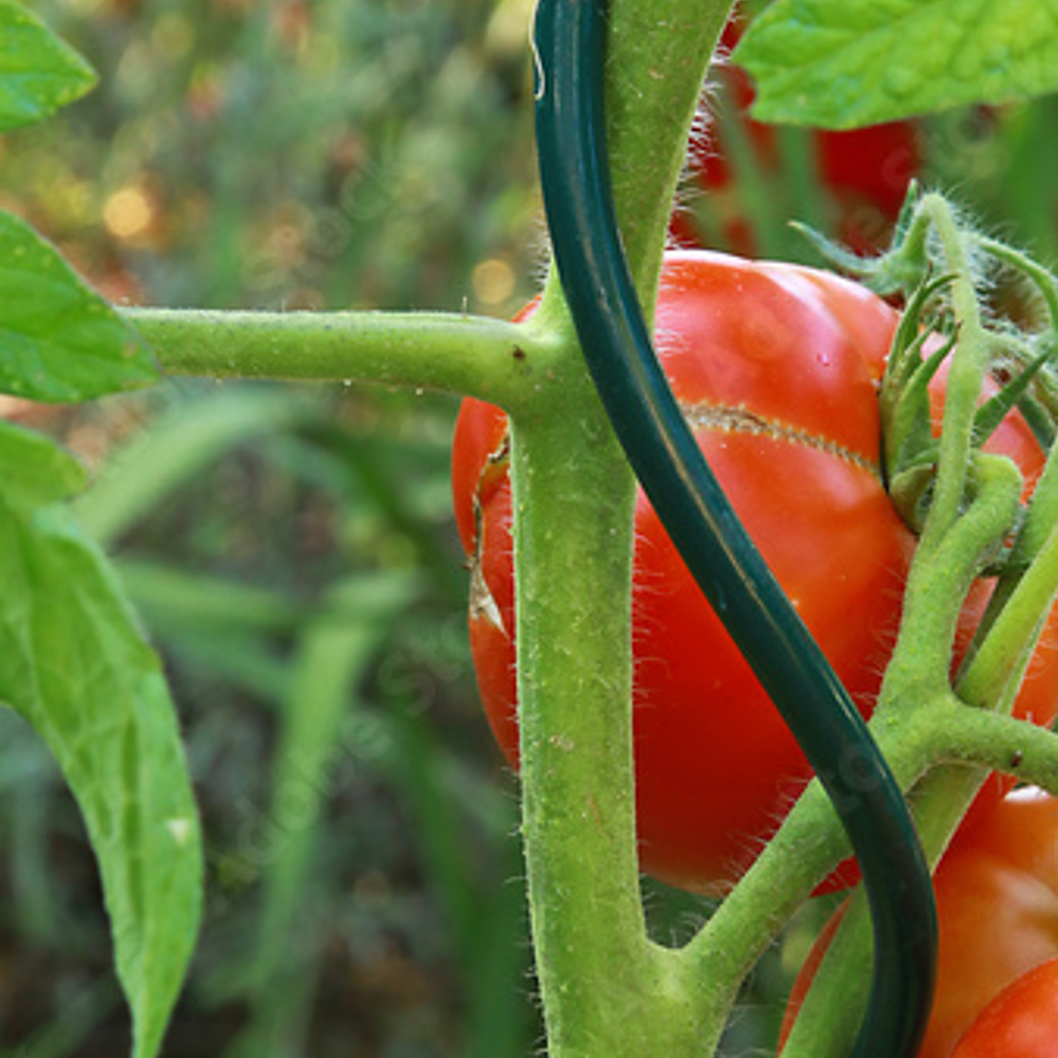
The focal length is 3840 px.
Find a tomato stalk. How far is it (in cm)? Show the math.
Pixel: (349, 349)
Edges: (133, 330), (543, 361)
Size in pixels = sqrt((543 - 133)^2 + (361 - 330)^2) = 411 px
Actual size ≈ 4.0 cm
Distance from the camera = focal length * actual size / size in pixels = 3840 * 4.0 / 411 = 37.4 cm
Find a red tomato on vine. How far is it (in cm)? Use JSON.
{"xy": [1034, 931], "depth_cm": 43.1}
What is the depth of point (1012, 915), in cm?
43.0
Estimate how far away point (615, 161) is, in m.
0.381
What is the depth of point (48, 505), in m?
0.368
